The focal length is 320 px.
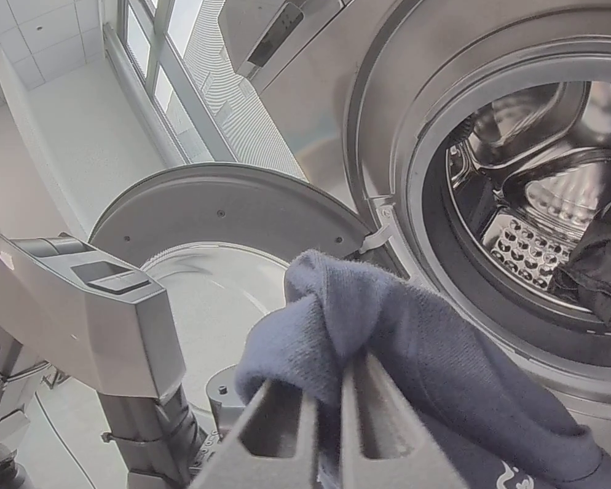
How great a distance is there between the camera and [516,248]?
491 mm

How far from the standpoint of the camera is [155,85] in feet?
9.888

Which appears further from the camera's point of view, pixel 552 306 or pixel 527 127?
pixel 527 127

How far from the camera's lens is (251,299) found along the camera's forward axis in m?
0.345

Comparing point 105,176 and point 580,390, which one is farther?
point 105,176

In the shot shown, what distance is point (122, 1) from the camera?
242.0cm

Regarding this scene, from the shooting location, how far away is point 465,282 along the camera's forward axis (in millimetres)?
340

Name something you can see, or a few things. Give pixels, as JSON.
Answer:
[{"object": "blue garment", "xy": [420, 346]}]

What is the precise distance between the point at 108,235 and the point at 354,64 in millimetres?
332

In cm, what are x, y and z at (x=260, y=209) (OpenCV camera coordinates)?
(-4.6, -3.5, 32.7)

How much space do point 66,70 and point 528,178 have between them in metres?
4.760

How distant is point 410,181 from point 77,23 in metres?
4.018

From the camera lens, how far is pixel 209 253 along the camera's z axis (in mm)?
348

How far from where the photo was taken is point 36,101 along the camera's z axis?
9.550ft

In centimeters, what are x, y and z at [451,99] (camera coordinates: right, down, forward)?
(10.3, -9.7, 19.2)

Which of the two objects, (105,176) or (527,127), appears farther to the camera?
(105,176)

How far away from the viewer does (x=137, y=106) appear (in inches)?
128.45

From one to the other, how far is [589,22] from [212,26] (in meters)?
2.203
